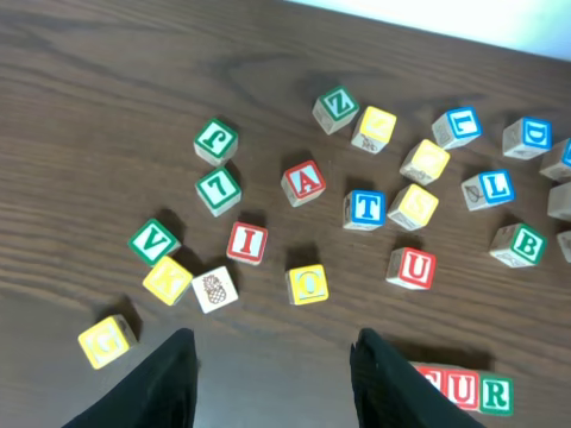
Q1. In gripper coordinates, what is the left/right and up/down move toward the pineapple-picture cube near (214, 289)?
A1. left 4.6cm; down 12.4cm

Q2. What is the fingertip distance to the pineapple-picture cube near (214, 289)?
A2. 23.0cm

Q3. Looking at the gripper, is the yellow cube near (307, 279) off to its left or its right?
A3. right

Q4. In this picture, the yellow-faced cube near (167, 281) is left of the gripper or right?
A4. left

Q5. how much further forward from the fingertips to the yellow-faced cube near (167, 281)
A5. 18.9cm

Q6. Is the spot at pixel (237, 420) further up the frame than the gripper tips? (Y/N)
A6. N

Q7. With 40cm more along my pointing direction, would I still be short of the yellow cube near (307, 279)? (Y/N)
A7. N

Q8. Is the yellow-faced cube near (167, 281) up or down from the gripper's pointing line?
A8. down

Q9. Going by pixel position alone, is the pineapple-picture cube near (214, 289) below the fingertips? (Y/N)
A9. N

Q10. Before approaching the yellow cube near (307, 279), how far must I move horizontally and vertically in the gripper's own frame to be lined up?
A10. right 3.1cm; down 12.3cm

